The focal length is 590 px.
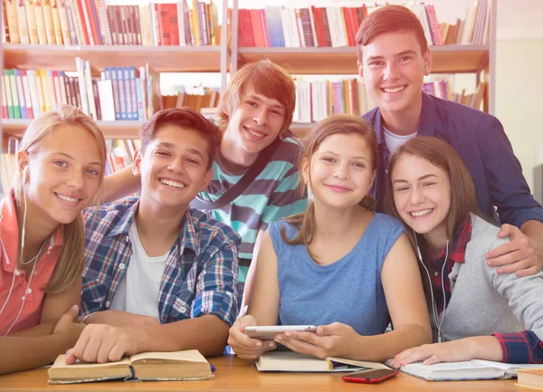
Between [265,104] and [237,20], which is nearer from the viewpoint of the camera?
[265,104]

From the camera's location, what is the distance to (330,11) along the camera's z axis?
3.51m

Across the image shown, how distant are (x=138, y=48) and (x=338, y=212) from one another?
2220mm

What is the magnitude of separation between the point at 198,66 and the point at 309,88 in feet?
2.35

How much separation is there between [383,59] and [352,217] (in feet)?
2.11

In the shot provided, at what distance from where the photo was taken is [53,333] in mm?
1329

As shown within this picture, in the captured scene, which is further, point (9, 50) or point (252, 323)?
point (9, 50)

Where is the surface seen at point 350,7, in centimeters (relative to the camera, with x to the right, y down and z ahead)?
(47, -112, 352)

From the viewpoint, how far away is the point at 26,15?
3.52 metres

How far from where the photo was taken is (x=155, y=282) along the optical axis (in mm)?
1646

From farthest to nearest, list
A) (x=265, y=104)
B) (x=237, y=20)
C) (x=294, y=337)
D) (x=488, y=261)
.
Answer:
(x=237, y=20), (x=265, y=104), (x=488, y=261), (x=294, y=337)

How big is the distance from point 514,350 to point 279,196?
1046mm

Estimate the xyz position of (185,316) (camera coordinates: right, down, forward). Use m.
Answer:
(-0.23, 0.32, 1.58)

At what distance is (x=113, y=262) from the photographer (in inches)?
64.6

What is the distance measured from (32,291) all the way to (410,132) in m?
1.35

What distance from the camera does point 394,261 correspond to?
1.58m

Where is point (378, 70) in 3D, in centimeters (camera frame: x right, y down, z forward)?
(38, -44, 207)

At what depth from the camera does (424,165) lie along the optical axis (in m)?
1.72

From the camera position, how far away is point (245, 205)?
2.15 m

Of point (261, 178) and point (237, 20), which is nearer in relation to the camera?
point (261, 178)

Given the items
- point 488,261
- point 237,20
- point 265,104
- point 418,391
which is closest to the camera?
point 418,391

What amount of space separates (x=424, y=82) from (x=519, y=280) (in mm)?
2408

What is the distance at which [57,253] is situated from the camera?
1514mm
